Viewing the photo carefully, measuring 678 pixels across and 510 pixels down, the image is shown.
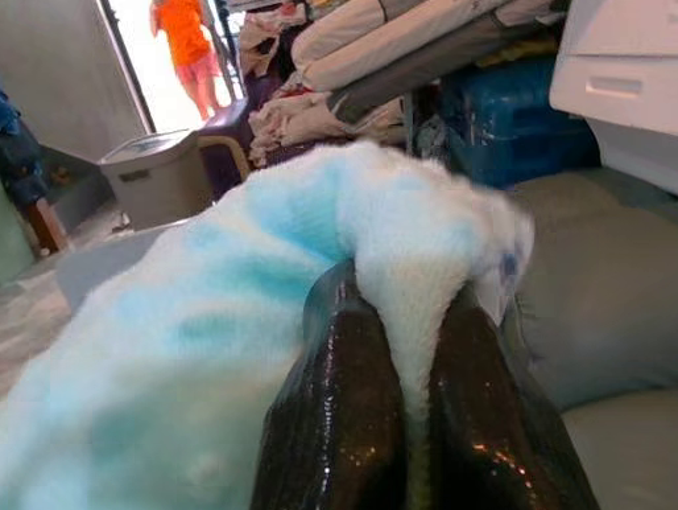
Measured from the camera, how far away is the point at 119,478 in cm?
9.1

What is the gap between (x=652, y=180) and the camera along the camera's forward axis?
833 millimetres

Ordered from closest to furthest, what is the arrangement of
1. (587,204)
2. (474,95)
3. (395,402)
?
1. (395,402)
2. (587,204)
3. (474,95)

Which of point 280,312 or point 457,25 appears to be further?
point 457,25

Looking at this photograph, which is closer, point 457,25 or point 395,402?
point 395,402

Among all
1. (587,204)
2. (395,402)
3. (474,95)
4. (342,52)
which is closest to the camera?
(395,402)

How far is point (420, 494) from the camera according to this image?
64 millimetres

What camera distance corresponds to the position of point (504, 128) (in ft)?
3.268

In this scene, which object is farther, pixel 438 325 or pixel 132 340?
pixel 132 340

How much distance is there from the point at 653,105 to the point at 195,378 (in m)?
0.771

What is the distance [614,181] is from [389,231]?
3.040ft

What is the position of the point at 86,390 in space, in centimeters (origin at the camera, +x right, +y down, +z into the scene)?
(-4.5, 2.4, 9.6)

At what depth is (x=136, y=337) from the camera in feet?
0.328

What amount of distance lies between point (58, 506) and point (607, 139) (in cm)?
100.1

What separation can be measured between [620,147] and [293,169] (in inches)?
36.13

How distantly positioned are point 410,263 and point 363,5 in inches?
50.93

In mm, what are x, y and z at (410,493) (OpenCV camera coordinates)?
(9, 29, 64)

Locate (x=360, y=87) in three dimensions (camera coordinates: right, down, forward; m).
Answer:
(0.053, -0.409, 1.316)

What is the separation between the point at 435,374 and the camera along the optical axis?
0.212 feet

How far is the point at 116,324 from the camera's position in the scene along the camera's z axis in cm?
10.5

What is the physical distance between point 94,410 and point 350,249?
0.052 m

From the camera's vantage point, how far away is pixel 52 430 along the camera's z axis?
0.312 feet

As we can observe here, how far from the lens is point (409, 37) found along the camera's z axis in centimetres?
119.2
